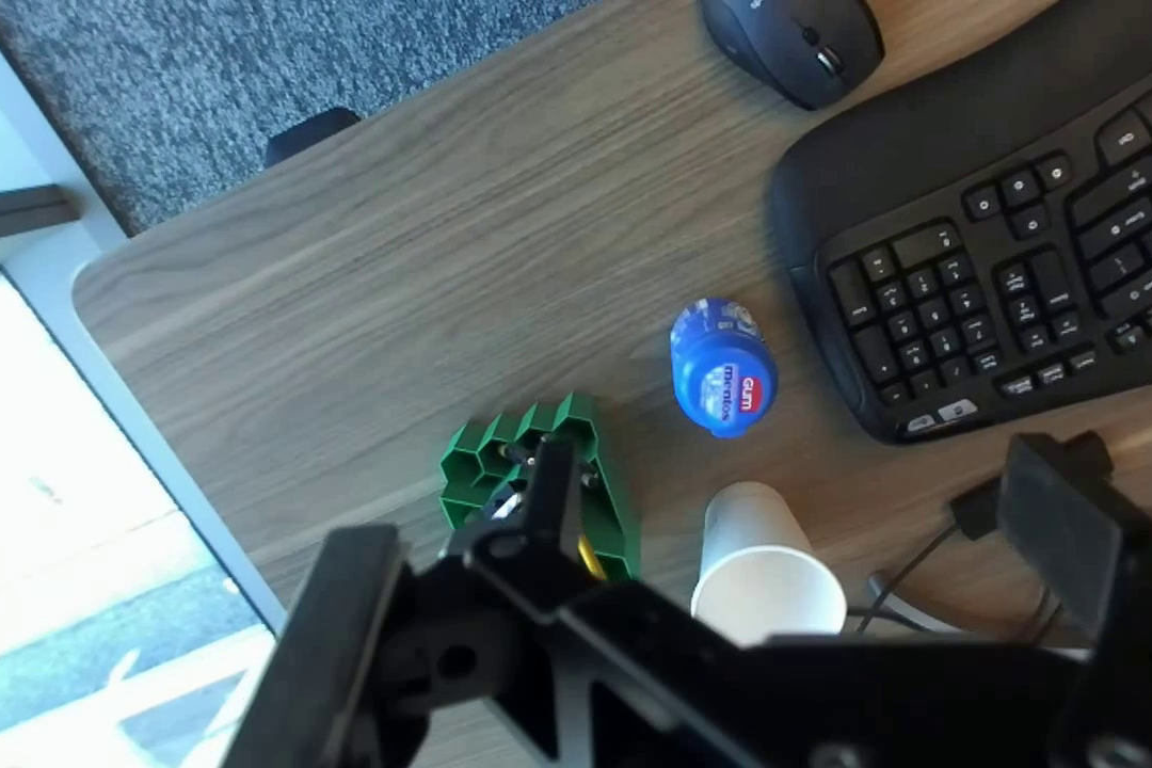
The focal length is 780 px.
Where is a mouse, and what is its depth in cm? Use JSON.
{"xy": [803, 44], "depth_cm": 41.9}
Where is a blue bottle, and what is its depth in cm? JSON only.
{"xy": [722, 358], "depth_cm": 41.2}
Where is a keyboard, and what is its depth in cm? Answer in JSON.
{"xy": [1054, 217], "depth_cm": 44.6}
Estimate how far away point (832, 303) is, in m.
0.468
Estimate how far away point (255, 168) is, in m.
1.203
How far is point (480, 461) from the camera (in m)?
0.499
